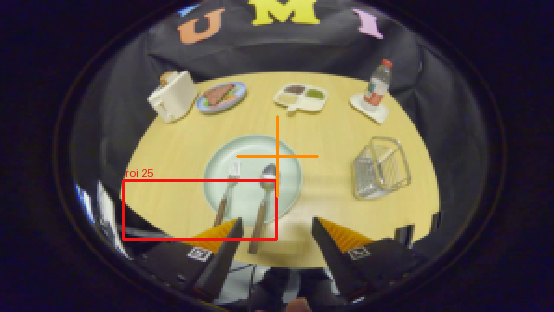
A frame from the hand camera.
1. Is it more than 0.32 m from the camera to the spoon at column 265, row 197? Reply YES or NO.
NO.
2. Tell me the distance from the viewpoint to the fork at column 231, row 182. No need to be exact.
0.27 m.
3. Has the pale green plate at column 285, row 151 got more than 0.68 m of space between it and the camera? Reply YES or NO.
NO.
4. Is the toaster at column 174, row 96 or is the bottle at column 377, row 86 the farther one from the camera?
The toaster.
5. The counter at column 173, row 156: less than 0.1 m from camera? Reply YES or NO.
NO.
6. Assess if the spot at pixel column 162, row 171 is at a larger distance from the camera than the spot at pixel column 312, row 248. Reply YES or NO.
YES.
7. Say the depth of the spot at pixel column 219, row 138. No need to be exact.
0.35 m.
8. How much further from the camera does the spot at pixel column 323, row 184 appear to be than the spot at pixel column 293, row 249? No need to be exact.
0.07 m.
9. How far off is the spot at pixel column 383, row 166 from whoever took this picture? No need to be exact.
0.27 m.
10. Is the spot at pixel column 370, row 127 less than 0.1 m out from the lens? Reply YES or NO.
NO.
